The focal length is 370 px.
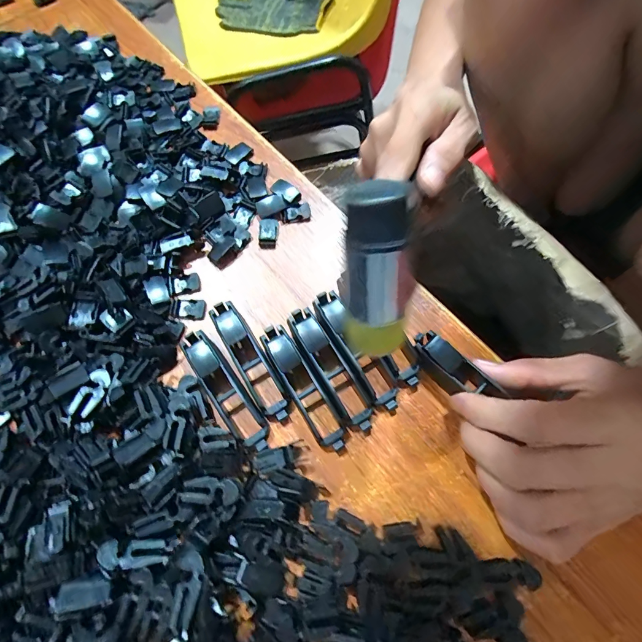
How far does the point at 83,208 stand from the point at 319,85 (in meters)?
0.59

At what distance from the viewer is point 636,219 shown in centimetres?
32.4

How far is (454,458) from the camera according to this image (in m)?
0.20

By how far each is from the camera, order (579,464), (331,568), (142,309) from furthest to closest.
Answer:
(142,309)
(331,568)
(579,464)

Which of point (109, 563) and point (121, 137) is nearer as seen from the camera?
point (109, 563)

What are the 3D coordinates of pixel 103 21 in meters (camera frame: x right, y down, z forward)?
(-0.189, -0.260, 0.320)

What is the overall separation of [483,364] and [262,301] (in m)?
0.13

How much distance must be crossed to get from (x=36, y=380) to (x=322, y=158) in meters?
0.71

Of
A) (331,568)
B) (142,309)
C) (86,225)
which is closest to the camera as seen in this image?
(331,568)

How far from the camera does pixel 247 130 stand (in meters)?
0.28

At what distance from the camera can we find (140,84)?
0.957 ft

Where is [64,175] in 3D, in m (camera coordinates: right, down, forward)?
(-0.173, -0.098, 0.249)

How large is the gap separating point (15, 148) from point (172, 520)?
0.26 m

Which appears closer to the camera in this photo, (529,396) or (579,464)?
(579,464)

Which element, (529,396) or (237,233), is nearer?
(529,396)

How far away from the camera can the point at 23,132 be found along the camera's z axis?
250 millimetres

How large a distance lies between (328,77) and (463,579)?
763 mm

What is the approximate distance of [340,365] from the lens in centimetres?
21.7

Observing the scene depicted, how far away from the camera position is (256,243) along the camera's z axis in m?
0.25

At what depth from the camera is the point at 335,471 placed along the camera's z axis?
19.6 cm

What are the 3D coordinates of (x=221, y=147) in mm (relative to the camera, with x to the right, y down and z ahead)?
(-73, -128, 272)

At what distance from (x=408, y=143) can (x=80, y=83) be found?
257 mm

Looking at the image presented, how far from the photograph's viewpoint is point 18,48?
0.28m
